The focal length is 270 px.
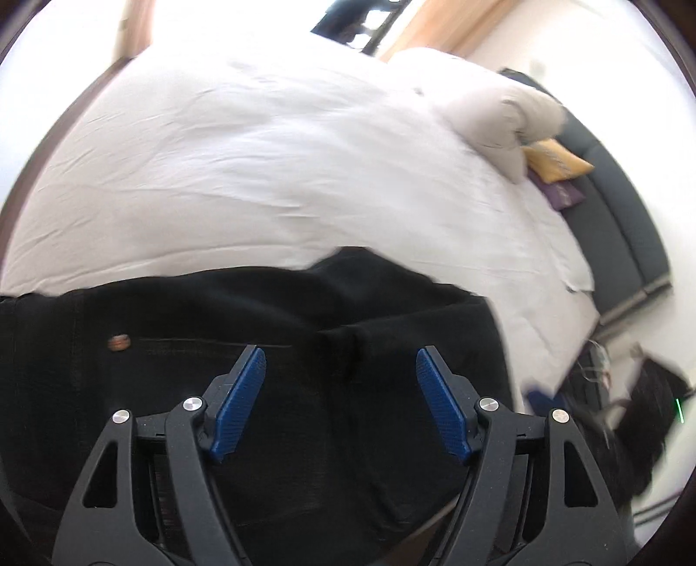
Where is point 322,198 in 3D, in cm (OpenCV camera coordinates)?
(-2.1, -10.0, 30.2)

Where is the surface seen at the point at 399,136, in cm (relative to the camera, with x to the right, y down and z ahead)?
(14.0, -35.3, 56.1)

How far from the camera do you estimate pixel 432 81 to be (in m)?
1.073

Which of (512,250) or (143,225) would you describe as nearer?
(143,225)

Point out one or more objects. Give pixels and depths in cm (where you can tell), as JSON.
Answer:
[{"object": "cream rolled duvet", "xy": [500, 117], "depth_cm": 82.3}, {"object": "black pants", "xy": [261, 313]}, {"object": "small copper button", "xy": [118, 341], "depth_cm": 13.2}, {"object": "white bed sheet", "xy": [261, 166], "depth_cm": 27.5}, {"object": "yellow cushion", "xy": [558, 162]}]

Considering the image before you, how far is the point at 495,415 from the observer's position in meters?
0.063

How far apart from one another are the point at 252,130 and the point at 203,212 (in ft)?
0.543

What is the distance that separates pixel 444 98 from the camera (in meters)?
1.026

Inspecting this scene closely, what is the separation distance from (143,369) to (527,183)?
1779 mm

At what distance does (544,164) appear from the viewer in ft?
3.966

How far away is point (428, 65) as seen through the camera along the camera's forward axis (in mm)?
1085

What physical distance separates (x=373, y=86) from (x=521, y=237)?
2.337ft

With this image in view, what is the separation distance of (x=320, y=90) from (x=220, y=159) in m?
0.385

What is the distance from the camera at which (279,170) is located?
0.287m

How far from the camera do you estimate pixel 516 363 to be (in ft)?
1.225

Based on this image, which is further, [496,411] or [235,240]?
[235,240]

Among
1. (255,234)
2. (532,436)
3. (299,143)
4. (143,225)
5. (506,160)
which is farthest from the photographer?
(506,160)

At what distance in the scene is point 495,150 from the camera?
3.181 feet
